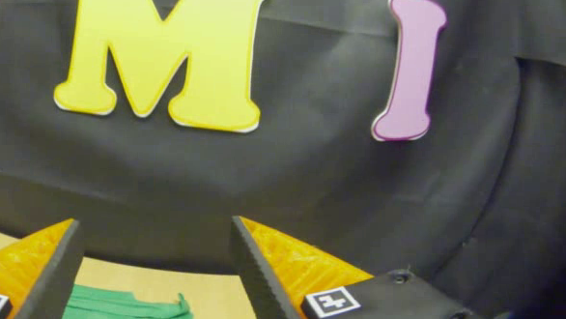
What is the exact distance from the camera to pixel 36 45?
1.184 feet

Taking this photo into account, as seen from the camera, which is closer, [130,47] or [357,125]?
[130,47]

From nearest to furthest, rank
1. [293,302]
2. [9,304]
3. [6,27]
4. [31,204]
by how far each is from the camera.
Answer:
[9,304] → [293,302] → [6,27] → [31,204]

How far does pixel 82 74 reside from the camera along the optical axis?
402mm

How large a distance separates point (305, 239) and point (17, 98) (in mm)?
632

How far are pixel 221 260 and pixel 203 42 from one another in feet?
1.545

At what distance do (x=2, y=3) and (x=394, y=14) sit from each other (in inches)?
29.56

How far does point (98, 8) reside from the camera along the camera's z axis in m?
0.372

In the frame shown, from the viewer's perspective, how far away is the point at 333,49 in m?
0.500

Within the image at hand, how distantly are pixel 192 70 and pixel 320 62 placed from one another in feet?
0.704

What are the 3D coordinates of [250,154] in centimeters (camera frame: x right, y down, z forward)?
(-5.4, -1.0, 52.0)

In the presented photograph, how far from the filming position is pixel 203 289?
0.549 meters

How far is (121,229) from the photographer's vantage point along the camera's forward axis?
521 mm

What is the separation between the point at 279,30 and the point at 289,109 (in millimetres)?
147

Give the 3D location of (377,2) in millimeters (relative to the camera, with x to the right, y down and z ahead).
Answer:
(209, -307, 508)

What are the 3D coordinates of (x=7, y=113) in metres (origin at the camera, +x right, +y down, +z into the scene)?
(-0.479, -0.073, 0.381)

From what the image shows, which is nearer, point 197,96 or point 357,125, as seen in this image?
point 197,96

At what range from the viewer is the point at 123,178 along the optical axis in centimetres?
47.9

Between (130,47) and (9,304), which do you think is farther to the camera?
(130,47)

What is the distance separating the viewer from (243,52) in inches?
18.22

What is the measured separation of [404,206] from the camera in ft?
2.141

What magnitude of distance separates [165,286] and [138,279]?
5.4 cm

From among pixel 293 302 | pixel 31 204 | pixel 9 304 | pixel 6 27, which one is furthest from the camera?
pixel 31 204
